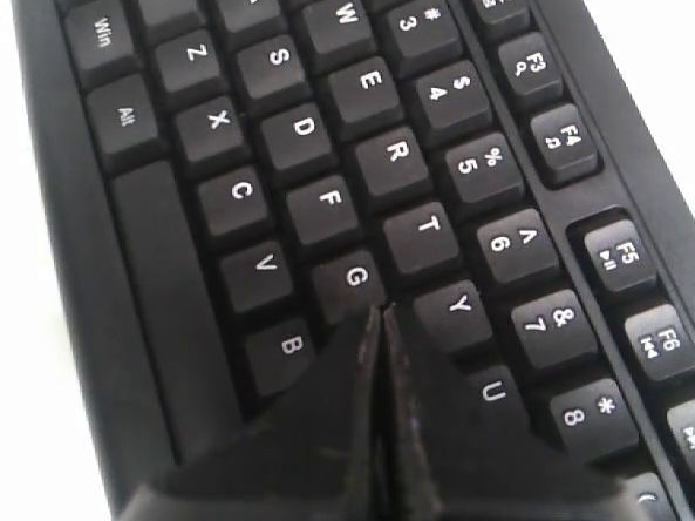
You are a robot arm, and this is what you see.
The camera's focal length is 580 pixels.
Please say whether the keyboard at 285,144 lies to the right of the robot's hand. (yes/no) no
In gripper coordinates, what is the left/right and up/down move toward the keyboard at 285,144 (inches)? 0.9 in to the left, 1.6 in up
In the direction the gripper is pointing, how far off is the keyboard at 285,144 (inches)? 1.3 in
